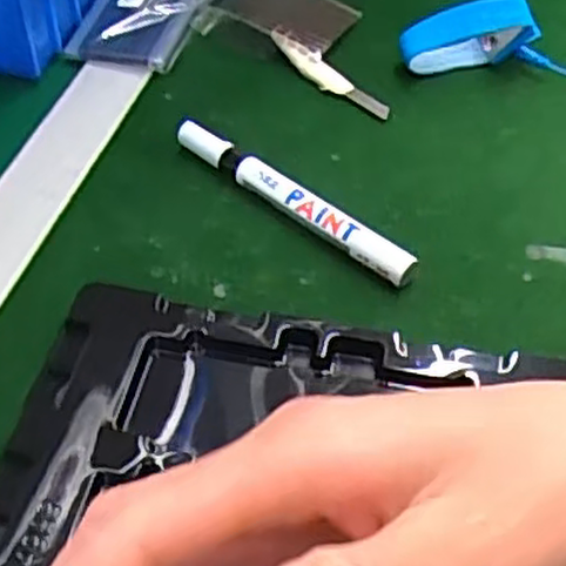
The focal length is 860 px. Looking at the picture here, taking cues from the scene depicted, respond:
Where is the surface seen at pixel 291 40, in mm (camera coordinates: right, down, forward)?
(5, -136, 480)

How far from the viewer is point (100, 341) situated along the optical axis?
351 mm

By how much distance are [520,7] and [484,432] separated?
337mm

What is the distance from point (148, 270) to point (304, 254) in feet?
0.239

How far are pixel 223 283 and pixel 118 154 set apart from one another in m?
0.100

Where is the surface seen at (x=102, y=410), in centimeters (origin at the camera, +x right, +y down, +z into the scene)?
(-6.9, 4.8, 32.7)

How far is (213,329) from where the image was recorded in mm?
354

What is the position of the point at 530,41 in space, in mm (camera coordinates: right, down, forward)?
(139, -136, 485)

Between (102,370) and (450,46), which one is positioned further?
(450,46)

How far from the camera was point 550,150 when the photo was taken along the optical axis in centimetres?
44.7

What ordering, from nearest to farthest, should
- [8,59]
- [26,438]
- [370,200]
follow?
[26,438] → [370,200] → [8,59]

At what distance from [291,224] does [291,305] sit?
0.044m

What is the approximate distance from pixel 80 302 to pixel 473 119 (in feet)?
0.759

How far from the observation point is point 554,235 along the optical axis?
409 millimetres

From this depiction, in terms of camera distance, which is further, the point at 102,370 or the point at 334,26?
the point at 334,26

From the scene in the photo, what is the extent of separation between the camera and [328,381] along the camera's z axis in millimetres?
349

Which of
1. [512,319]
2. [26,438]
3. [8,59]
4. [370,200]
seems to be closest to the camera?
[26,438]

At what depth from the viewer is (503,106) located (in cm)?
46.8

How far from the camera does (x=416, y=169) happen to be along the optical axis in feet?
1.439

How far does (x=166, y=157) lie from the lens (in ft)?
1.436

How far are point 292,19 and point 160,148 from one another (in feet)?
0.458

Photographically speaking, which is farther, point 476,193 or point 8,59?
point 8,59

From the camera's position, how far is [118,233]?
1.329ft
